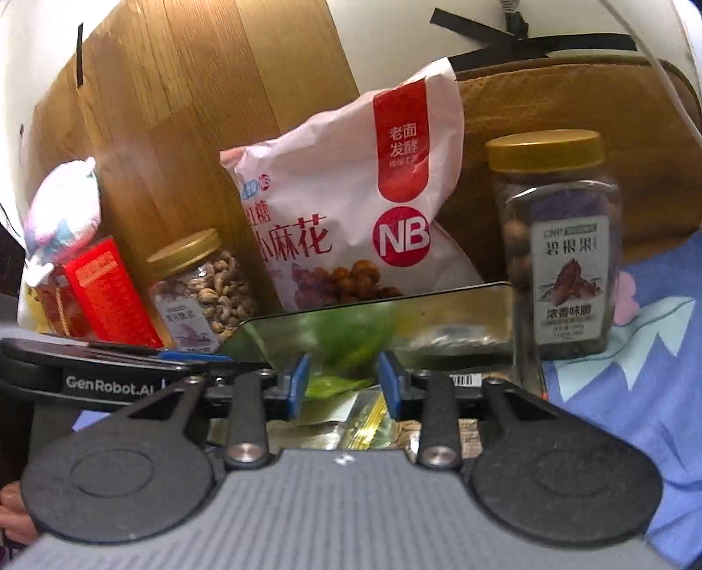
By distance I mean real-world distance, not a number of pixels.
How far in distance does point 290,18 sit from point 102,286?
0.416 metres

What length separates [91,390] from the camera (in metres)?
0.084

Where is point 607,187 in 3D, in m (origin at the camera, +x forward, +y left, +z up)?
(0.153, -0.171, 0.060)

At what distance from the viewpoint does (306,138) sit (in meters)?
0.249

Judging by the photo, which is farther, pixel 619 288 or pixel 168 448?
pixel 619 288

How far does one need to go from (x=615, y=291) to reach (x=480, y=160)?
0.514 ft

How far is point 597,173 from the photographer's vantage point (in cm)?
15.7

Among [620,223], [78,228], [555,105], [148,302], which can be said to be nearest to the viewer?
[620,223]

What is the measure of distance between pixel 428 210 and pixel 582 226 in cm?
10.9

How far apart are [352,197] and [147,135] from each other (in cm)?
30.6

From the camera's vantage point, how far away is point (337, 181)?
0.826 feet

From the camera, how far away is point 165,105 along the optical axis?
1.037 ft

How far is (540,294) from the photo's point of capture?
0.200 m

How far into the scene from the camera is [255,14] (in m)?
0.246

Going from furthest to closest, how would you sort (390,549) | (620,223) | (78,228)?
1. (78,228)
2. (620,223)
3. (390,549)

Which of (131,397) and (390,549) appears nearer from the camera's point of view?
(390,549)

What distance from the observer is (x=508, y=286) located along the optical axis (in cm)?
18.3

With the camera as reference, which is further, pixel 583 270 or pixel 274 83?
pixel 274 83

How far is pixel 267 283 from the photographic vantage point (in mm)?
388

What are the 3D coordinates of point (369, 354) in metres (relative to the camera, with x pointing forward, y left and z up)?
(0.237, -0.021, -0.054)

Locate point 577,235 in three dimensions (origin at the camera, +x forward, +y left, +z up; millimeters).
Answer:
(172, -153, 29)

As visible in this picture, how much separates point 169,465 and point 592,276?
24.6 cm

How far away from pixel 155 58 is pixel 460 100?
14.01 inches
